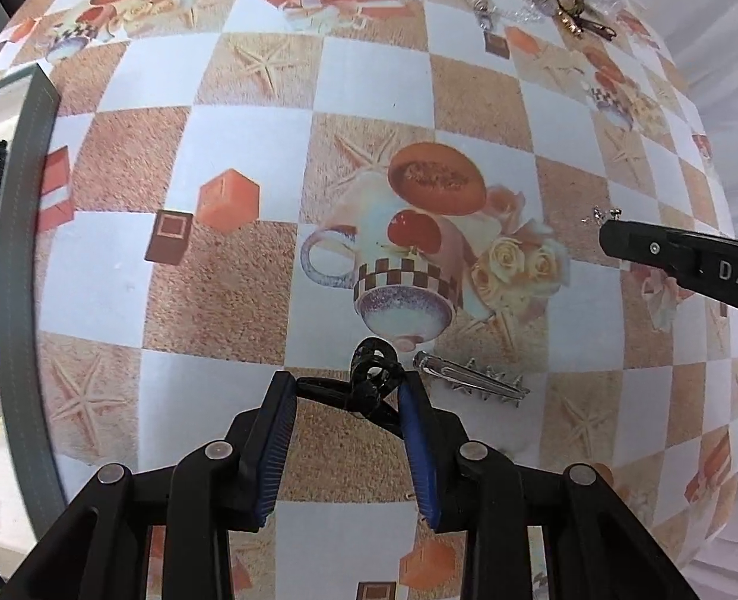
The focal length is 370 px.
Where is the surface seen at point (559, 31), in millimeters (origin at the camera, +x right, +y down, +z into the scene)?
(174, -233, 226)

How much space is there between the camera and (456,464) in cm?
7.5

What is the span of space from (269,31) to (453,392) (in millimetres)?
228

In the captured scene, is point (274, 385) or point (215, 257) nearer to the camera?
point (274, 385)

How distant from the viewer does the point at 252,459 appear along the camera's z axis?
0.241 ft

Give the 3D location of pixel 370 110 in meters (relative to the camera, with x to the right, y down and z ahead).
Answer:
(0.002, -0.100, 0.175)

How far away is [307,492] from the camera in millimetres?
144

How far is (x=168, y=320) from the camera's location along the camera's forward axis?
14.3 cm

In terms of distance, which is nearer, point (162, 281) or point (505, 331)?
point (162, 281)

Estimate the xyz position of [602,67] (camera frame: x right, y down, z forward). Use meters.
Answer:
(0.216, -0.205, 0.230)

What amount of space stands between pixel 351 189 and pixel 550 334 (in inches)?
4.94

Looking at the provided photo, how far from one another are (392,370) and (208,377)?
0.264ft

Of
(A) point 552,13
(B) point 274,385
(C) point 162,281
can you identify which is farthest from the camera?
(A) point 552,13

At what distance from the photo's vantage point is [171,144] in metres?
0.153

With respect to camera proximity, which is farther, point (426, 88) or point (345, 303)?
point (426, 88)

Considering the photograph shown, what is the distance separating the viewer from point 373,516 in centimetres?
14.7

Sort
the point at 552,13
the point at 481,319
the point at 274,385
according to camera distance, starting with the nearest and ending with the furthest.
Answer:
the point at 274,385 → the point at 481,319 → the point at 552,13

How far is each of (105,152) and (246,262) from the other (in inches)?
4.13

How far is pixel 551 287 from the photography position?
0.593 feet

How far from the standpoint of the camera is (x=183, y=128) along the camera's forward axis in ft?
0.509

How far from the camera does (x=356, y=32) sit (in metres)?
0.183

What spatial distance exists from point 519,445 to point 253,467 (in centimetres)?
14.3

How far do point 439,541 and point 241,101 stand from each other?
0.245 m
